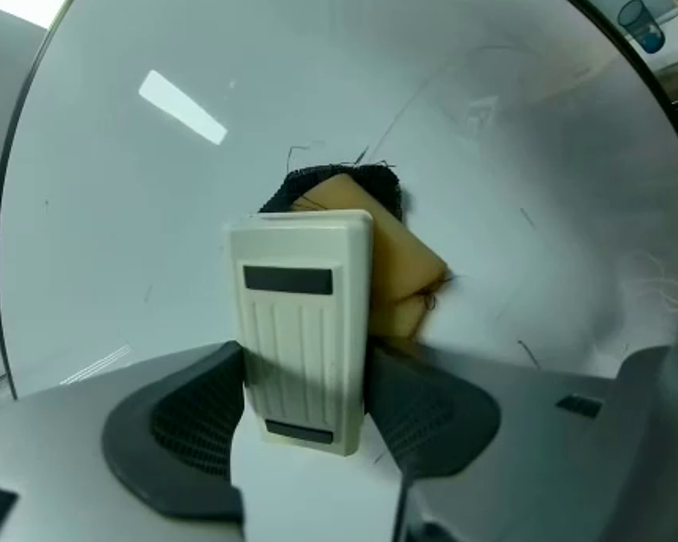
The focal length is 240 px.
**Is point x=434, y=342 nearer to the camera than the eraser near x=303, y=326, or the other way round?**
the eraser near x=303, y=326

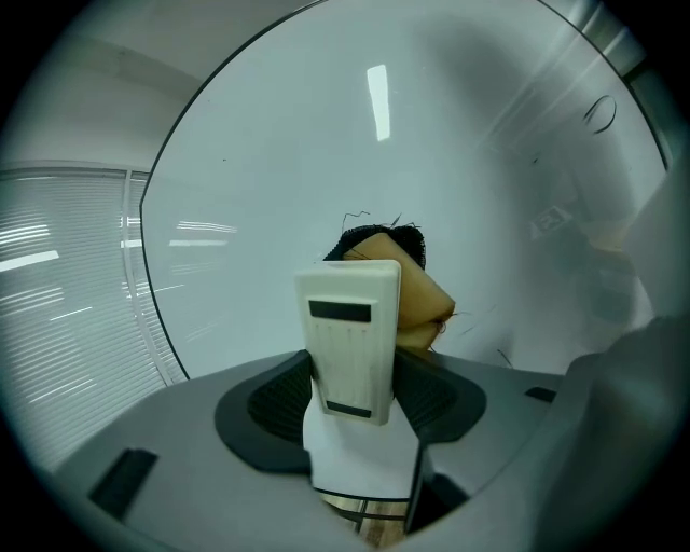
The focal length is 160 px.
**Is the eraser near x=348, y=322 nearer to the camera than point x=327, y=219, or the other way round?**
the eraser near x=348, y=322

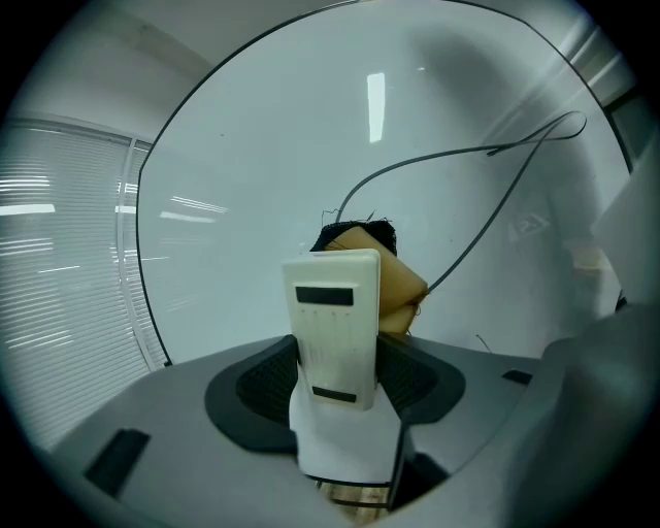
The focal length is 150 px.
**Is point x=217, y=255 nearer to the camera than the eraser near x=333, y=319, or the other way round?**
the eraser near x=333, y=319

